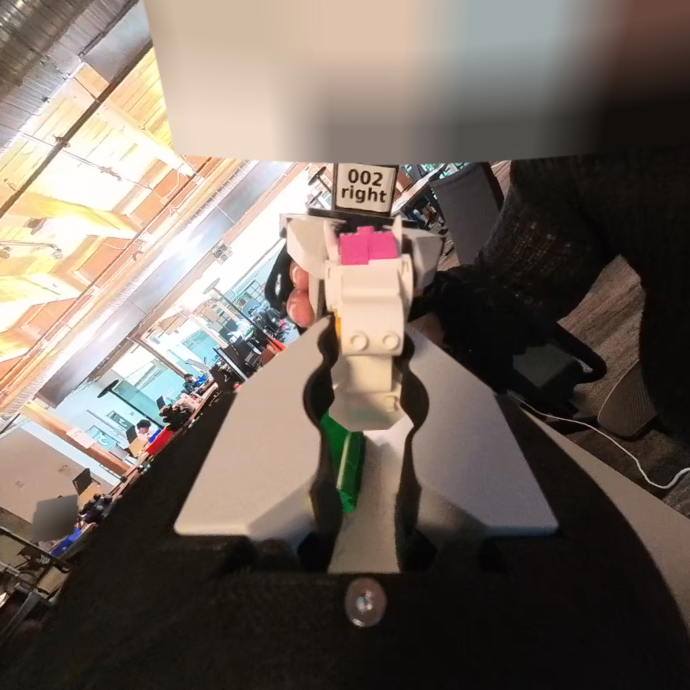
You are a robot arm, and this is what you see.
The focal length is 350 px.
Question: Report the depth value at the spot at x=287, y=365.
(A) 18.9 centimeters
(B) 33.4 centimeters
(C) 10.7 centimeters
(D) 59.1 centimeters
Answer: (C)

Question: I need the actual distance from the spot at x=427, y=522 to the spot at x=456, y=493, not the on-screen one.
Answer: 0.9 centimeters

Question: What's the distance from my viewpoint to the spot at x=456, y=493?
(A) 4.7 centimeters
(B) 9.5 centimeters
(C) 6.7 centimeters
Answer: (C)

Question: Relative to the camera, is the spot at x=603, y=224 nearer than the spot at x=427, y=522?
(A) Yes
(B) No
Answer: (B)

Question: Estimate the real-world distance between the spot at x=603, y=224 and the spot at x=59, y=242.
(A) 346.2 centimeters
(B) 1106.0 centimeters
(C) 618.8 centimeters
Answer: (C)

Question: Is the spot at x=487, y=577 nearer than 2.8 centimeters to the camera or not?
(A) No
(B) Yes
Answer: (A)

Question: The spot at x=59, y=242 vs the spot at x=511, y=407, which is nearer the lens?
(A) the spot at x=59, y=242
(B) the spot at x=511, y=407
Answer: (B)

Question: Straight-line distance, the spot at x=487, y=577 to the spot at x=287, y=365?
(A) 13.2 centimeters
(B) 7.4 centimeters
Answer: (B)

